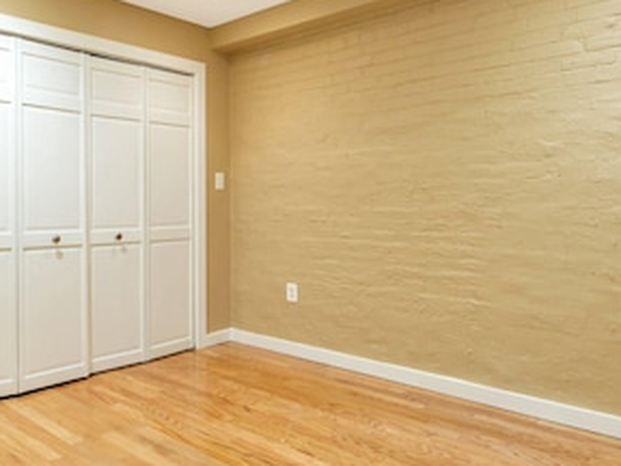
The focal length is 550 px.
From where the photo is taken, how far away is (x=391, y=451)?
252 centimetres

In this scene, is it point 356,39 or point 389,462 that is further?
point 356,39

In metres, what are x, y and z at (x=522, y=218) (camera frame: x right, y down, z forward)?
(1.05, -0.08, 3.06)

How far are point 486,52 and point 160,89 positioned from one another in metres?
2.08

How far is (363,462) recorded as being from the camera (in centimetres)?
240

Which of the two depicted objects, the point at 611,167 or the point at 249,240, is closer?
the point at 611,167

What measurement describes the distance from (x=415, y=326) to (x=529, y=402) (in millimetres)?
682

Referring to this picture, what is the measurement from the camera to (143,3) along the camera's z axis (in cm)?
346

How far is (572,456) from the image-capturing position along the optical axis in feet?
8.60

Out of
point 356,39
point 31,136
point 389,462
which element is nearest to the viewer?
point 389,462

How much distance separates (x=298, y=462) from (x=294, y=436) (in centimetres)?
25

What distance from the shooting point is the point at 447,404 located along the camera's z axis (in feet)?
10.4

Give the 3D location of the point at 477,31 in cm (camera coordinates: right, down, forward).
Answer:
(87, -111, 315)

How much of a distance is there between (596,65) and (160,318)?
9.61ft

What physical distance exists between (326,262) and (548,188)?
1.42 m

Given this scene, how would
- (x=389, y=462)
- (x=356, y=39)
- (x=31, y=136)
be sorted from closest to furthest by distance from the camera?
(x=389, y=462) < (x=31, y=136) < (x=356, y=39)

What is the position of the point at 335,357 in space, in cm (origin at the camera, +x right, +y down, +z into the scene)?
(12, 82, 378)

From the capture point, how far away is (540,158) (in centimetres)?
300

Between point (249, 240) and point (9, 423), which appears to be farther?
point (249, 240)

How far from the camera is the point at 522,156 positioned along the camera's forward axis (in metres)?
3.05

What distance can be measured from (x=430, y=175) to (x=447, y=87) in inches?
20.0

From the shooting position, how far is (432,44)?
10.8 feet

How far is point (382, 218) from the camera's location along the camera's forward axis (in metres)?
3.55
